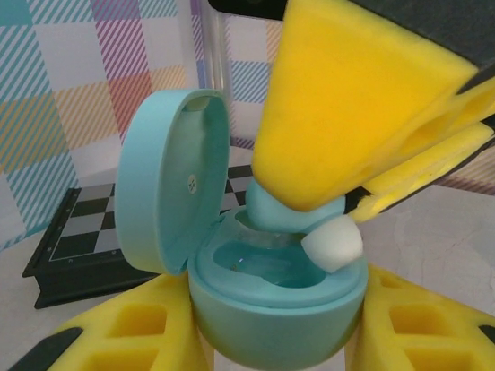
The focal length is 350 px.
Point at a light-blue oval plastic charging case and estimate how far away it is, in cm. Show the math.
Pixel: (270, 310)
Edges: (127, 131), (343, 345)
Span in pixels = √((343 - 127)² + (345 - 131)²) = 304 px
True span ≈ 5.7 cm
Distance = focal length × true span / span in pixels = 350 × 5.7 / 304 = 6.6 cm
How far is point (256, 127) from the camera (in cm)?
79.1
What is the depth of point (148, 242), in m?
0.061
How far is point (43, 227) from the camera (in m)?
0.499
